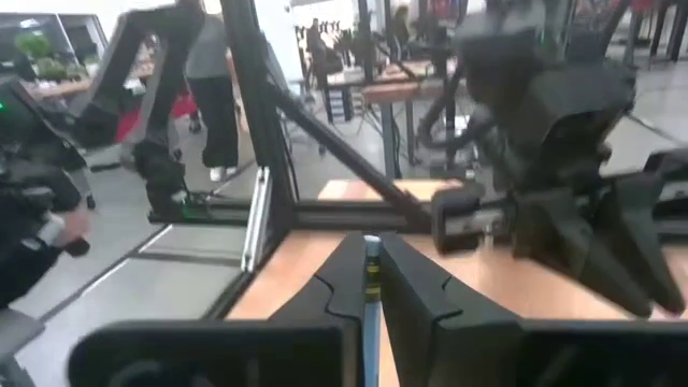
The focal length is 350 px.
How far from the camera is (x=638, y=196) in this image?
19.7cm

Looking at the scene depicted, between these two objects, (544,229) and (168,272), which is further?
(168,272)

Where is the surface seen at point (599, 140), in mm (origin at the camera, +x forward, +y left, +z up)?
(216, -158, 34)

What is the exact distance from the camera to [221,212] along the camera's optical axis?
1.961 ft

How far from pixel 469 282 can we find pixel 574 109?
9.71 inches

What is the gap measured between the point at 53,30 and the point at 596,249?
411.5cm

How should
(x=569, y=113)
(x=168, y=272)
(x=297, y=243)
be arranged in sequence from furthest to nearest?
1. (x=168, y=272)
2. (x=297, y=243)
3. (x=569, y=113)

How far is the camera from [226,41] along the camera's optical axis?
17.57 inches

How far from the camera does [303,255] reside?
1.586ft

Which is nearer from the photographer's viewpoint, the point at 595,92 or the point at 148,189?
the point at 595,92

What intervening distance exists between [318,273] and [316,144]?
46.3cm

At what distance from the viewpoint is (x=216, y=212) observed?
0.600 m

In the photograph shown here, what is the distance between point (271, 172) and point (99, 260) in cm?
192.8

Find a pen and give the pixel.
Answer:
[370,282]

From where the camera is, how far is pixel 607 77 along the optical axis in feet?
0.660

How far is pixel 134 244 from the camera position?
6.667 ft

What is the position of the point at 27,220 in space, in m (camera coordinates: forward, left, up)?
(0.394, 0.360, -0.029)

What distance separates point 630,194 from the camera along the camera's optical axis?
0.198m
